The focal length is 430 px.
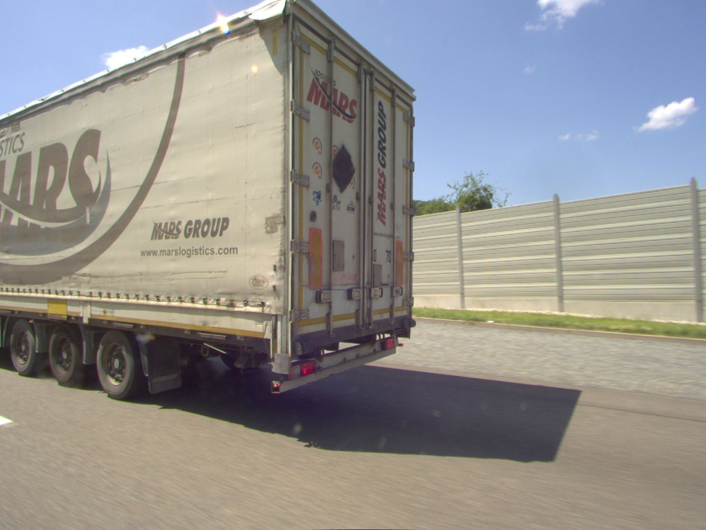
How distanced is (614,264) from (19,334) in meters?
16.0

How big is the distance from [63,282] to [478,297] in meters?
15.0

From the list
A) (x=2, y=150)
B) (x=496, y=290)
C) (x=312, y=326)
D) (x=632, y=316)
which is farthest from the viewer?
(x=496, y=290)

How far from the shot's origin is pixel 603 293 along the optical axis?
14.7 m

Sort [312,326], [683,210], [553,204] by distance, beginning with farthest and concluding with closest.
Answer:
[553,204], [683,210], [312,326]

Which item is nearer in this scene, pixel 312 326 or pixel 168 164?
pixel 312 326

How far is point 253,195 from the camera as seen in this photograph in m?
4.09

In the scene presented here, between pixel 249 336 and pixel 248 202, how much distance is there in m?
1.23

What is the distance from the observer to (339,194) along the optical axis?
373cm

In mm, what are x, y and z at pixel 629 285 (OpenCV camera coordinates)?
(9177, 657, 14200)

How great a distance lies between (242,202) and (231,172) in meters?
0.32

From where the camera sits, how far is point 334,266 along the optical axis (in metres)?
3.73

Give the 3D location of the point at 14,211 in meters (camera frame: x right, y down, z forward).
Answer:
(-5.27, -0.79, 6.89)

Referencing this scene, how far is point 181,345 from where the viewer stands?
197 inches

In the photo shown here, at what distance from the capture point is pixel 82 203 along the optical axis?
19.1 feet

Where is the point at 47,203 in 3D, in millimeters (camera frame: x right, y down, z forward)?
(-4406, -851, 6367)

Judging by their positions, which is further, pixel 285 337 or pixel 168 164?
pixel 168 164

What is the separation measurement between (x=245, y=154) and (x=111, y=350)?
329 centimetres

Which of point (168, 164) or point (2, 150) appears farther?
point (2, 150)

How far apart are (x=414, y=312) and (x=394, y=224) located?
1.19 meters

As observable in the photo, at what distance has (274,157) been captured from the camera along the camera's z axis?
395cm

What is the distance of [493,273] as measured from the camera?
1742 cm

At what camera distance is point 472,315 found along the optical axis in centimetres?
1461
